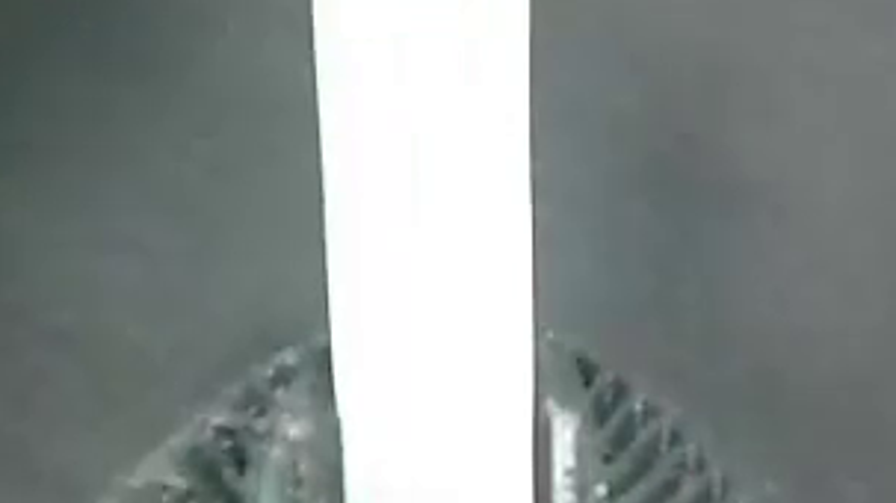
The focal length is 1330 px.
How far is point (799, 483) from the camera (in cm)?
21.3
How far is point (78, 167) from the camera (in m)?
0.180
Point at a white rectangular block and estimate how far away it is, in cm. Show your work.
Location: (424, 96)
Edges: (331, 317), (529, 314)
Size in the image = sqrt((529 - 331)^2 + (317 - 314)^2) = 198 px
Actual size ≈ 1.8 cm
Depth = focal length * actual size / size in the image = 1330 * 1.8 / 198 = 12.1 cm
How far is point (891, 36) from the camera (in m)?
0.206
